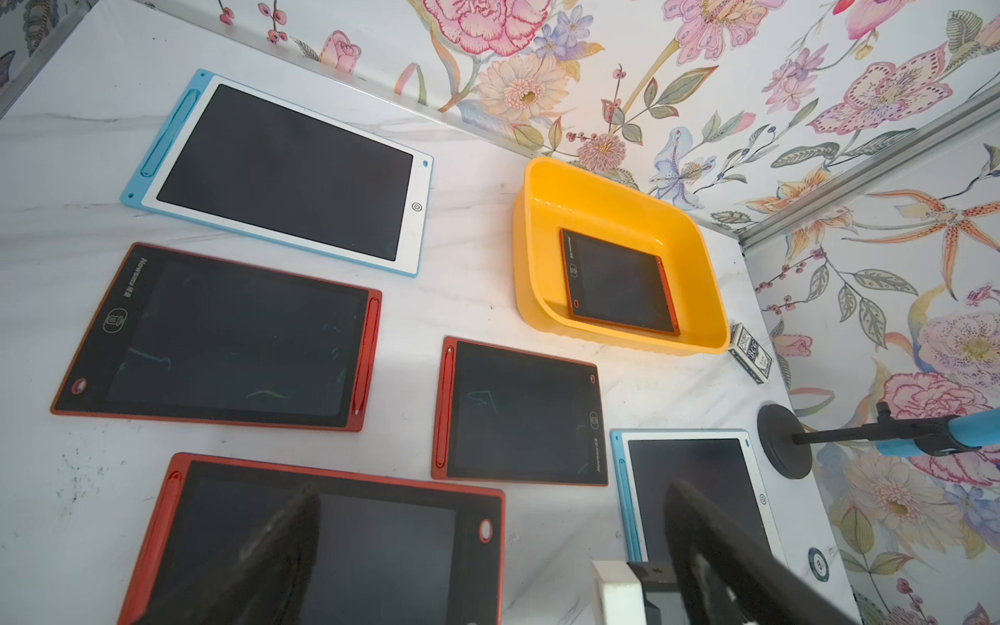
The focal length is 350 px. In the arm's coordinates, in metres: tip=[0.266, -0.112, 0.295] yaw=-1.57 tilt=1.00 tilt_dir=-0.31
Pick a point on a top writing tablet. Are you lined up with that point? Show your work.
Top writing tablet: at (519, 428)
Where the gripper would land if lowered vertically: (368, 494)
Offset right in the picture ≈ 0.158 m
Offset up in the picture ≈ 0.063 m
Picture right, in the arm's axes = (cos(yaw), sin(yaw)) = (cos(-1.57), sin(-1.57)) = (0.001, -1.000)
Picture up, in the arm's axes = (-sin(yaw), cos(yaw)) = (1.000, 0.001)
Move = offset right × picture right + offset up × picture up = 0.158 × (0.001, -1.000) + 0.063 × (1.000, 0.001) = (0.063, -0.158) m
Target = tip + move = (0.266, -0.112) + (0.063, -0.158) = (0.329, -0.270) m
Distance to move = √(0.063² + (-0.158)²) = 0.170 m
Lined up (within 0.02 m)? 0.170 ≥ 0.02, so no
